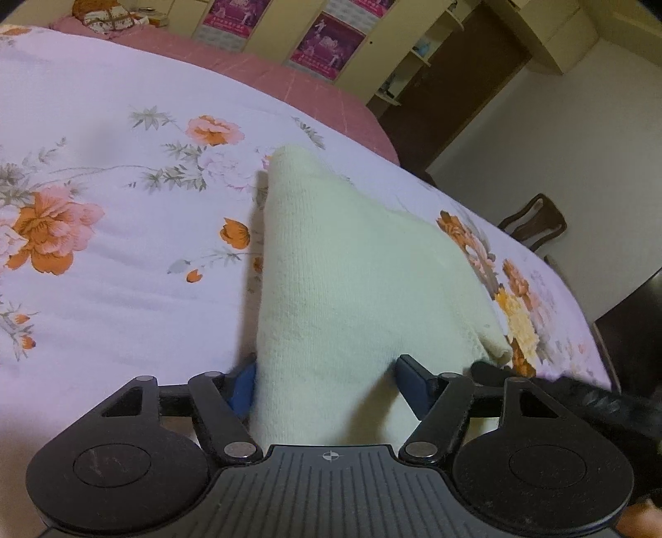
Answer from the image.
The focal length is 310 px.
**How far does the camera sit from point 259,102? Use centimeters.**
31.8 centimeters.

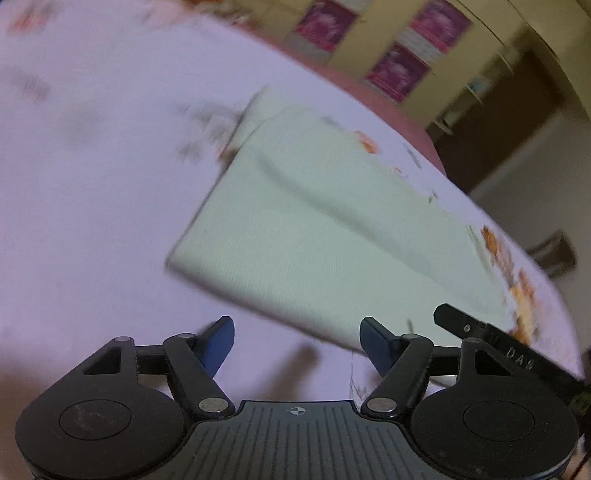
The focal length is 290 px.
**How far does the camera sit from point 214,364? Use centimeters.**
10.7 centimeters.

